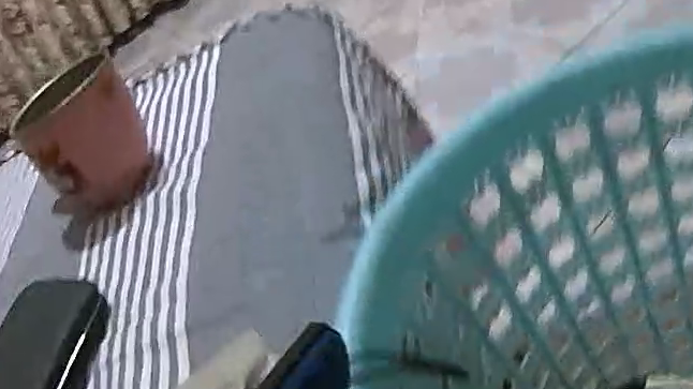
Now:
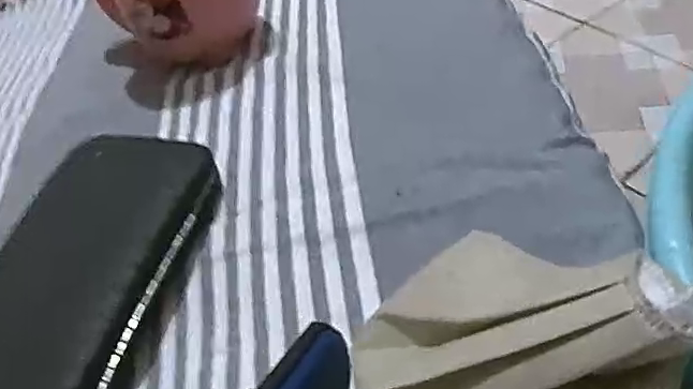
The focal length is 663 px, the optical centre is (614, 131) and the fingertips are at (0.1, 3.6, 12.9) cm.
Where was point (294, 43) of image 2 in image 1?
[172, 174]
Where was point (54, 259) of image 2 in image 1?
[2, 382]
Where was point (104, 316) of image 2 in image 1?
out of view
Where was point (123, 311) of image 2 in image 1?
out of view
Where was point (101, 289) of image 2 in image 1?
out of view
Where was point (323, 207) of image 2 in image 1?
[163, 318]
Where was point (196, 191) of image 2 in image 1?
[86, 317]
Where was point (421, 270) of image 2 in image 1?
[204, 366]
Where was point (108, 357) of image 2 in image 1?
out of view
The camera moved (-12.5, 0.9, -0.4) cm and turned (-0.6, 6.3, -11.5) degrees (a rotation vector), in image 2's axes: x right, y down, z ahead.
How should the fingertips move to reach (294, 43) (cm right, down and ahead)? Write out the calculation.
Same point in image 1: (172, 174)
Lens distortion: too large to triangulate
Estimated depth ≈ 27.9 cm
Right of the camera ≈ -14.8 cm
Down from the camera ≈ -4.1 cm
From the fingertips = (right, down, depth) − fingertips = (-14.8, -4.1, 27.9) − (0.1, 3.6, 12.9) = (-14.9, -7.7, 15.0) cm
Between the fingers? no
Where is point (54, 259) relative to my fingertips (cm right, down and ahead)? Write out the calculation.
Same point in image 1: (2, 382)
Lens distortion: too large to triangulate
Estimated depth ≈ 15.3 cm
Right of the camera ≈ -18.1 cm
Down from the camera ≈ 4.2 cm
From the fingertips = (right, down, depth) − fingertips = (-18.1, 4.2, 15.3) − (0.1, 3.6, 12.9) = (-18.2, 0.6, 2.4) cm
Between the fingers? no
